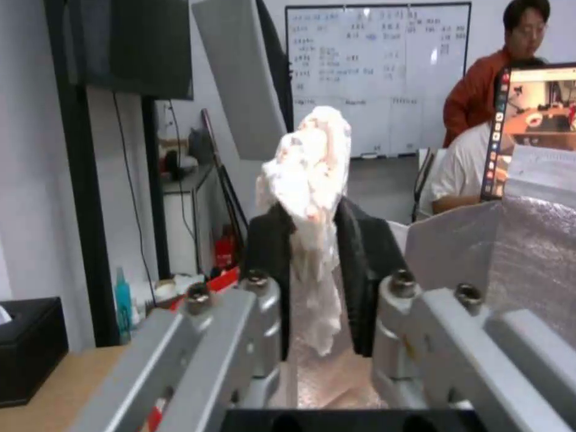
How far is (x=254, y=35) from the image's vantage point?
1334 mm

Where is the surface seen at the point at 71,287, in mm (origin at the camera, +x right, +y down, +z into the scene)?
(-576, 142, 786)

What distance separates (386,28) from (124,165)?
236.9 centimetres

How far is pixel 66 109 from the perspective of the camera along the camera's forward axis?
2.164ft

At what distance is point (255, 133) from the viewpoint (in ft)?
5.53

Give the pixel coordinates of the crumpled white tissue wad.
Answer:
(310, 179)

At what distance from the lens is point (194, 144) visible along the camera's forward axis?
240.6cm

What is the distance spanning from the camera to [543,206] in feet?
0.77

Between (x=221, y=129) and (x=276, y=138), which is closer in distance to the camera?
(x=276, y=138)

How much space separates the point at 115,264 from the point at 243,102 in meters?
0.93

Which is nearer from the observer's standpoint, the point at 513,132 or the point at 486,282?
the point at 486,282

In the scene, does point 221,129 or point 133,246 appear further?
point 221,129

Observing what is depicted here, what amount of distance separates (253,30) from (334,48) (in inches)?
56.66

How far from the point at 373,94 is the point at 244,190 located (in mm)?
1370

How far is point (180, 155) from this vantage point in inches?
79.31

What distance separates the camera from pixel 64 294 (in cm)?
76.2

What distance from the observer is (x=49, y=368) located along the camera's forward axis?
1.857 feet

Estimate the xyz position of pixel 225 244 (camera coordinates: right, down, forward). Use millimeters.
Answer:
(-543, 184, 2578)
